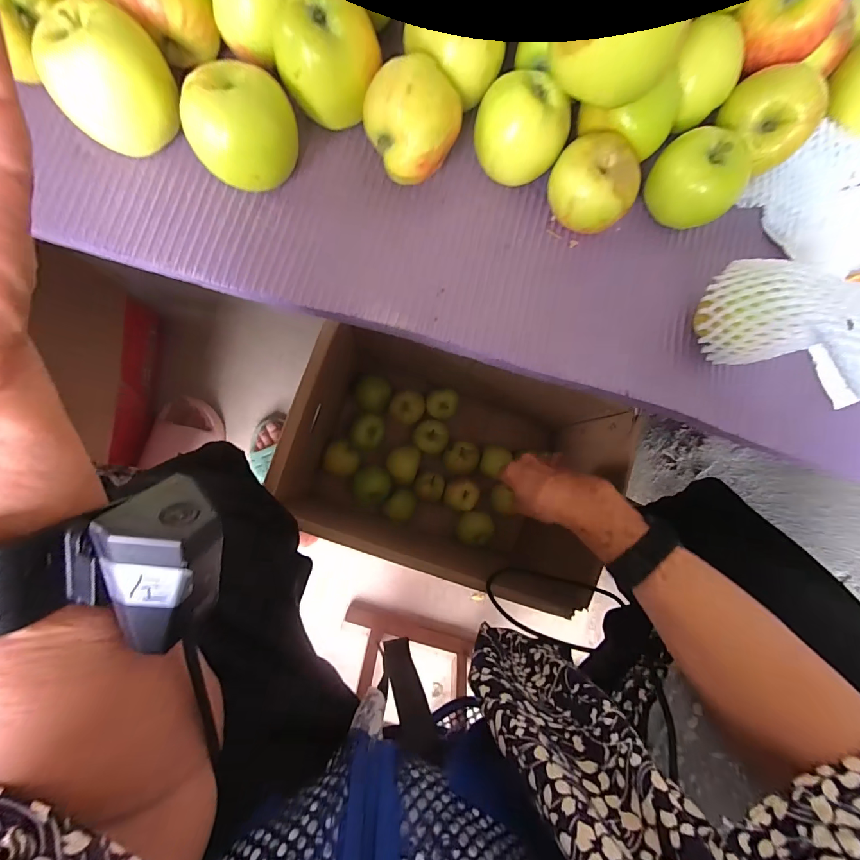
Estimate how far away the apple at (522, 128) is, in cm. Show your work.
Edges: (520, 69), (520, 186)
True size: about 8.3 cm
Apparent size = 186 - 69 = 117 px
Focal length: about 370 px
Distance = focal length * true size / apparent size = 370 * 8.3 / 117 = 26.2 cm
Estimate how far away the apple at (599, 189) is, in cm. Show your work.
Edges: (593, 132), (593, 234)
True size: about 7.4 cm
Apparent size = 234 - 132 = 102 px
Distance = focal length * true size / apparent size = 370 * 7.4 / 102 = 26.8 cm
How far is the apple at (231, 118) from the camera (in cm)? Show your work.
Edges: (239, 61), (239, 190)
True size: about 8.4 cm
Apparent size = 190 - 61 = 129 px
Distance = focal length * true size / apparent size = 370 * 8.4 / 129 = 24.1 cm
